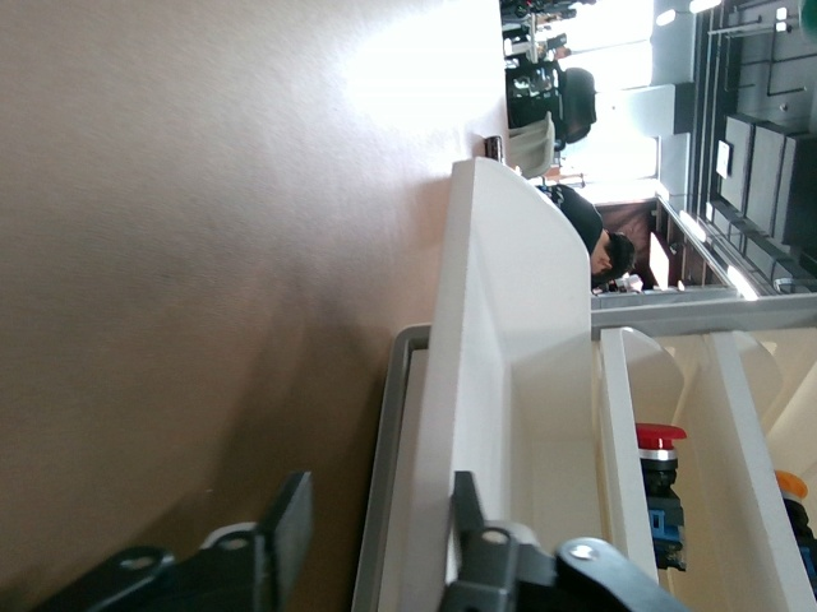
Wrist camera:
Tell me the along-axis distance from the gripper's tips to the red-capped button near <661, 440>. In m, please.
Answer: 0.120
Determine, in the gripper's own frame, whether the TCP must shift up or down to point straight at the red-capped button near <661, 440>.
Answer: down
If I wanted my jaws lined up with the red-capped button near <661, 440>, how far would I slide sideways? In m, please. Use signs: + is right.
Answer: +0.155
